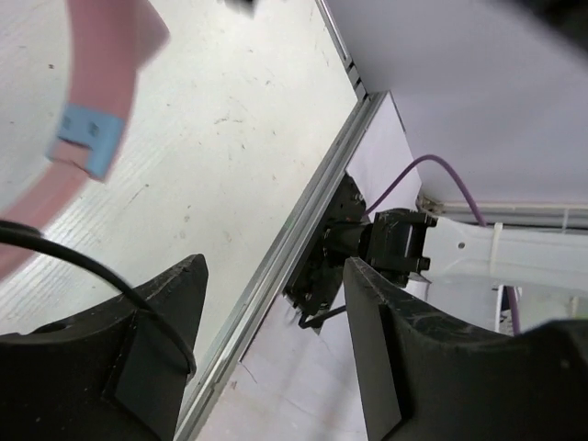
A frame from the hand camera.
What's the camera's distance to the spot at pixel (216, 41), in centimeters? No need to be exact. 35 cm
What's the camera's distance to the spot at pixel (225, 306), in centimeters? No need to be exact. 37 cm
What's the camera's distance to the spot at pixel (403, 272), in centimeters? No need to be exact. 39 cm
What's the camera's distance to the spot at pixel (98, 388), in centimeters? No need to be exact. 7 cm
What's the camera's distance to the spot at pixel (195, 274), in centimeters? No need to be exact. 13 cm
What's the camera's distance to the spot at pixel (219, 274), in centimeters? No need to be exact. 36 cm
